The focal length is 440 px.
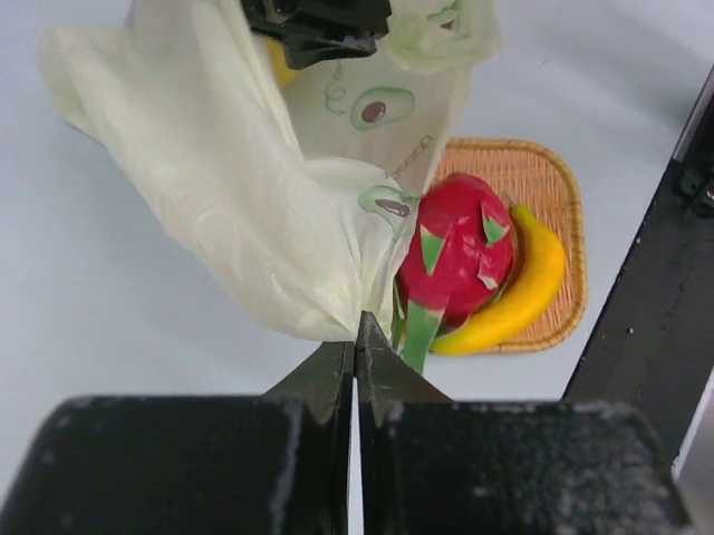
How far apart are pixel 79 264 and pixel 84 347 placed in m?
0.073

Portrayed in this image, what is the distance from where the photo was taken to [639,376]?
415 mm

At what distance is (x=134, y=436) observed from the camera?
0.108 feet

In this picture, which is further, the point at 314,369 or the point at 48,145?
the point at 48,145

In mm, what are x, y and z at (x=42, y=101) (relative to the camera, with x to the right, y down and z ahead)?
(-295, -157, 400)

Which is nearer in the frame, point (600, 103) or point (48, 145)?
point (48, 145)

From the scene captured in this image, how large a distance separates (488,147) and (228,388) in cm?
32.6

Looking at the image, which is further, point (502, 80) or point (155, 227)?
point (502, 80)

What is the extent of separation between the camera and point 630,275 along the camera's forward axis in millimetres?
429

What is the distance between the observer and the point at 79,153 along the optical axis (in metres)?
0.397

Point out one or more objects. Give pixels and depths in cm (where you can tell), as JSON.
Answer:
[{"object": "dragon fruit", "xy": [462, 250], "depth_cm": 31.6}, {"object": "woven mat", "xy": [552, 184], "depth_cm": 41.6}, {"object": "lemon", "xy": [279, 61]}, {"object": "plastic bag", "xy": [223, 190]}]

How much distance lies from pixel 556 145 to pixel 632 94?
10.8 cm

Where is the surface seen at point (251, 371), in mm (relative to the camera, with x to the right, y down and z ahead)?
(-97, 89, 386)

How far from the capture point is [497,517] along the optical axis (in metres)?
0.029

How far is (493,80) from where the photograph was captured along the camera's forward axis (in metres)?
0.443

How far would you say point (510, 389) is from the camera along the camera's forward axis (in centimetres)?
40.4

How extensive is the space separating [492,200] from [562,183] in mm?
130

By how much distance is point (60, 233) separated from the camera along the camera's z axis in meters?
0.386
